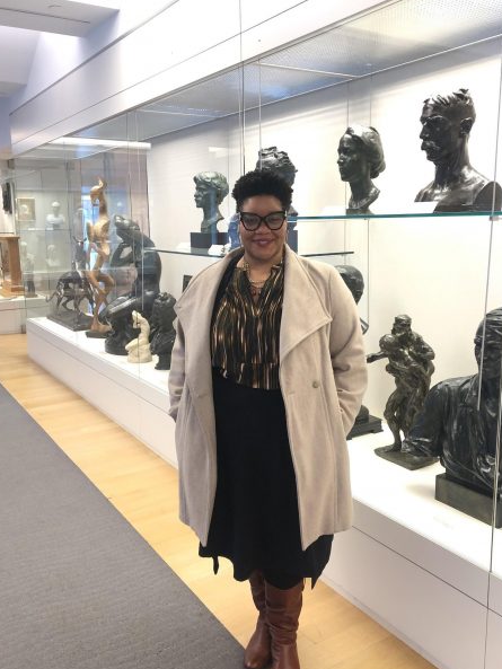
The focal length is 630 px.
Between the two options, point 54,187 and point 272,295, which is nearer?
point 272,295

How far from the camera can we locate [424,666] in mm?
2055

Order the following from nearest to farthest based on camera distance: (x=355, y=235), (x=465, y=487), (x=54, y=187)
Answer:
(x=465, y=487), (x=355, y=235), (x=54, y=187)

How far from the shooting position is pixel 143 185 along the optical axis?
14.0ft

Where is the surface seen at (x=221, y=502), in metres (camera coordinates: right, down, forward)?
(-0.08, 0.48, 1.79)

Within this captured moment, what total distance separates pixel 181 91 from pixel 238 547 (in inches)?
102

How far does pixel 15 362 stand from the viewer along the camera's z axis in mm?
6607

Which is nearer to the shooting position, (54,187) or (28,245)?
(54,187)

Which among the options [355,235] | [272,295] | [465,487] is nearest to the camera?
[272,295]

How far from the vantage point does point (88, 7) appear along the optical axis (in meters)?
3.93

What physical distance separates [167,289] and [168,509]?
5.36 ft

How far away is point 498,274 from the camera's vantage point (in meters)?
2.18

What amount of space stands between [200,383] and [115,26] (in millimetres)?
3257

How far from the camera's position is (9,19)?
419 cm

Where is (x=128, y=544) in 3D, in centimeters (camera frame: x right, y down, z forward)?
(-56, 95, 285)

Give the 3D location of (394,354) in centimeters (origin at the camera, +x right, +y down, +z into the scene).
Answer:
(59, 8, 256)

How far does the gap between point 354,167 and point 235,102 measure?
86 centimetres

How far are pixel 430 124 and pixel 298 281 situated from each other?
3.14 ft

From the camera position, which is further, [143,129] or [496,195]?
[143,129]

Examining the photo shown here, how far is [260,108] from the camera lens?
3031mm

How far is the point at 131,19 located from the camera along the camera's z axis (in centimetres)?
383

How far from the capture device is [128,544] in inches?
112

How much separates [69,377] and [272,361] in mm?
4164
